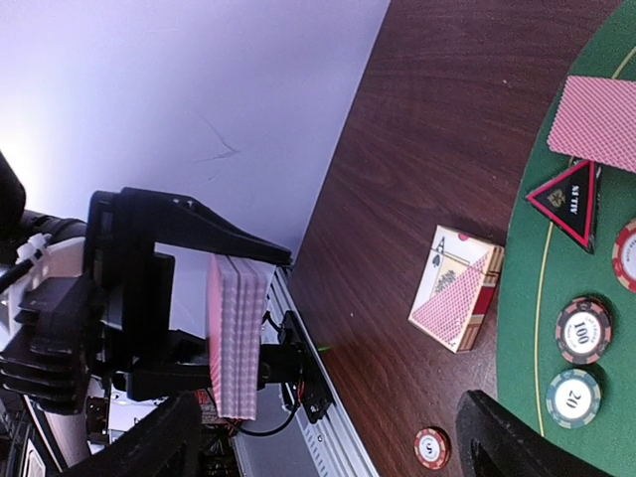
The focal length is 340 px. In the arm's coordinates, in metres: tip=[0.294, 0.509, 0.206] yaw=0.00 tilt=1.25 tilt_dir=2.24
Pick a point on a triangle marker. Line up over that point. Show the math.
Triangle marker: pixel (566, 199)
Going straight down, the gripper lands at: (565, 370)
Error right in the picture ≈ 0.030 m
Error up in the picture ≈ 0.108 m
Picture right, in the arm's axes = (cos(yaw), sin(yaw)) = (cos(0.00), sin(0.00)) = (1.000, 0.000)
Picture up, in the arm's axes = (-sin(yaw), cos(yaw)) = (0.000, 1.000)
Move = error right * picture right + error up * picture up = 0.030 * (1.000, 0.000) + 0.108 * (0.000, 1.000) = (0.030, 0.108) m
Target = tip + move = (0.294, 0.509) + (0.030, 0.108) = (0.324, 0.617) m
Length of the move = sqrt(0.030^2 + 0.108^2) = 0.112 m
Lined up before moving (within 0.02 m)? 0.112 >= 0.02, so no
